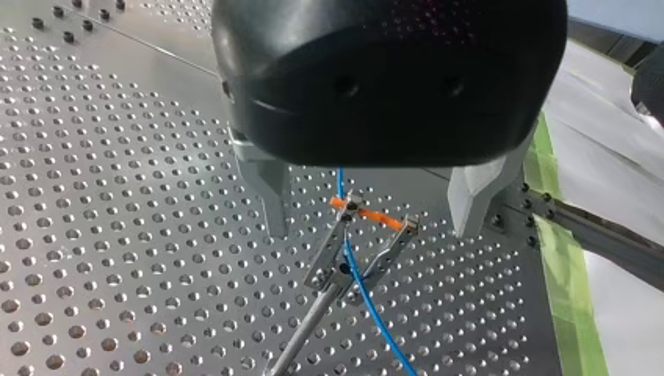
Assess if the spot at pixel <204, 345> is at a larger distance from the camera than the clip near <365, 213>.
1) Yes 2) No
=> 1) Yes
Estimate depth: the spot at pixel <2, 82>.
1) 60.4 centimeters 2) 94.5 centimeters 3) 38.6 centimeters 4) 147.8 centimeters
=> 3) 38.6 centimeters
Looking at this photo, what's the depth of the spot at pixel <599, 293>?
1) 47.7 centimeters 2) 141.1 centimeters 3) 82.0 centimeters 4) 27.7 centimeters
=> 1) 47.7 centimeters
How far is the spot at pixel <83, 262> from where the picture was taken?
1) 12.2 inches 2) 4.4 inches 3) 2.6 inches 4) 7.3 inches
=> 1) 12.2 inches
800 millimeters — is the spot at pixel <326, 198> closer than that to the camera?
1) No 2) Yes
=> 2) Yes
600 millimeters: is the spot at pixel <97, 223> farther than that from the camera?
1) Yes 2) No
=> 2) No
